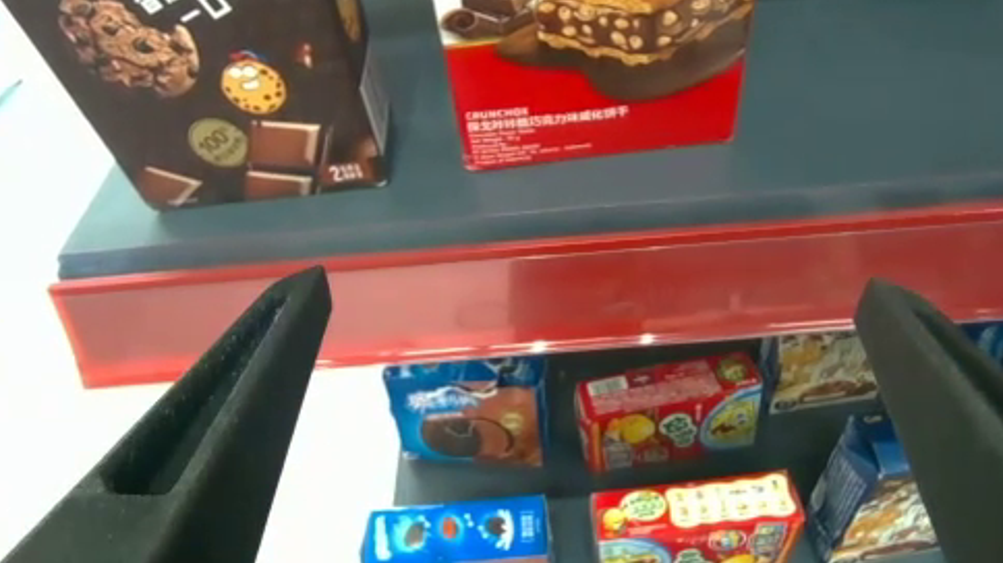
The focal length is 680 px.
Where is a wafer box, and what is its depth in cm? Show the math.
Position in the image: (591, 38)
Edge pixels: (446, 62), (742, 62)
Apparent size = 742 - 446 = 296 px
Actual size ≈ 10.9 cm
Depth = focal length · actual size / apparent size = 680 · 10.9 / 296 = 25.0 cm
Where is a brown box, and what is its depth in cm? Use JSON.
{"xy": [204, 46], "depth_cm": 24.6}
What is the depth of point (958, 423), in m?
0.095
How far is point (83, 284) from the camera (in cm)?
26.0
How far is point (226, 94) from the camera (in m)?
0.259
